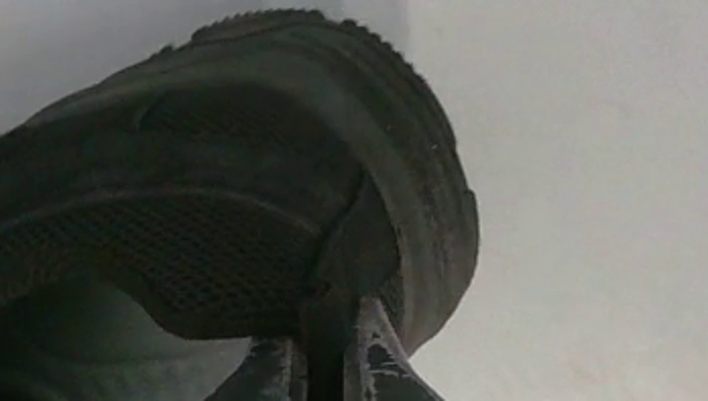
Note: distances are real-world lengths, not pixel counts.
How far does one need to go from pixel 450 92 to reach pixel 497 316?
0.232 ft

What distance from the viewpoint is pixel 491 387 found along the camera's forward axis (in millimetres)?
272

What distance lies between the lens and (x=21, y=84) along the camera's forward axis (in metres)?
0.233

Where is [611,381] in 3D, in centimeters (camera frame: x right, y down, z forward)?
(8.0, 5.6, 27.3)

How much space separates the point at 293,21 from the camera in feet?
0.758

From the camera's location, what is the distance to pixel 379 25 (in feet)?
0.758

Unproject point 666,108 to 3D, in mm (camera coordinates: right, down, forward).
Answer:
(86, -25, 242)

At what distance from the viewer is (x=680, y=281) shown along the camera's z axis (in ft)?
0.857

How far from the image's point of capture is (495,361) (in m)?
0.269

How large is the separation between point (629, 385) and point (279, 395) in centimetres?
20.3

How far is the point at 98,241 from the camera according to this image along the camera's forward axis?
14.9 centimetres

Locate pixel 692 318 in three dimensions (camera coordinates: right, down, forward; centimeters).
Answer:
(10.3, 3.6, 26.6)

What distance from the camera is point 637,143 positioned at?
246 mm

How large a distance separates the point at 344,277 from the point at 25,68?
0.128m

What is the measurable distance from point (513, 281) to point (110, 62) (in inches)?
5.12

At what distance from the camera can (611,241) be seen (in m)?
0.256
